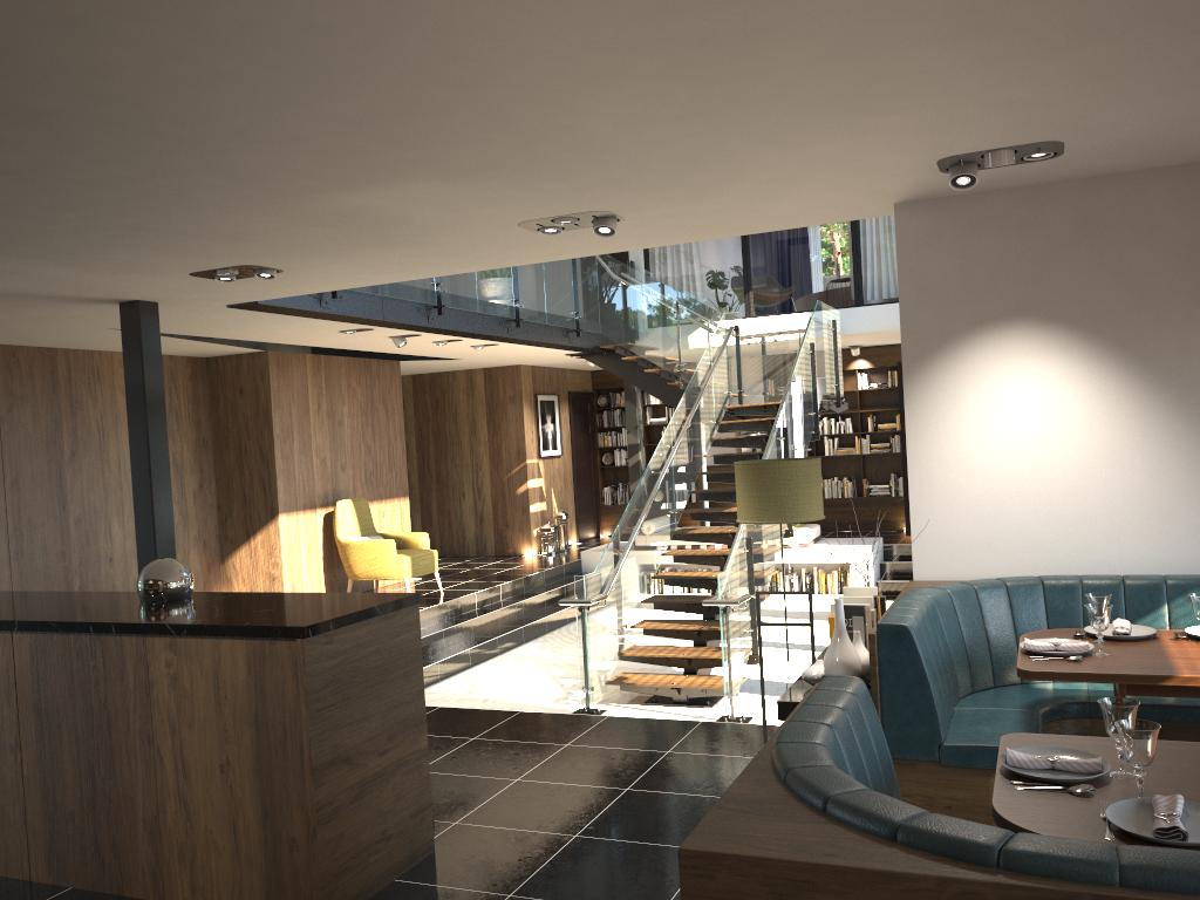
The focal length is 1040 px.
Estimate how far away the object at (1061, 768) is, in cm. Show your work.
Opposite edges: (1001, 762), (1110, 771)
Physical span ≈ 28.5 cm
Apparent span = √((1110 − 1001)² + (771 − 762)²) = 109 px
Depth = focal length × physical span / apparent span = 1040 × 28.5 / 109 = 271.9 cm
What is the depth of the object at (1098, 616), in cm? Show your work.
Opposite edges: (1092, 594), (1099, 647)
Physical span ≈ 21.7 cm
Apparent span = √((1099 − 1092)² + (647 − 594)²) = 53 px
Depth = focal length × physical span / apparent span = 1040 × 21.7 / 53 = 425.8 cm
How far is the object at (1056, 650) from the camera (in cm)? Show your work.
Opposite edges: (1019, 647), (1093, 649)
Physical span ≈ 29.0 cm
Apparent span = √((1093 − 1019)² + (649 − 647)²) = 74 px
Depth = focal length × physical span / apparent span = 1040 × 29.0 / 74 = 407.6 cm
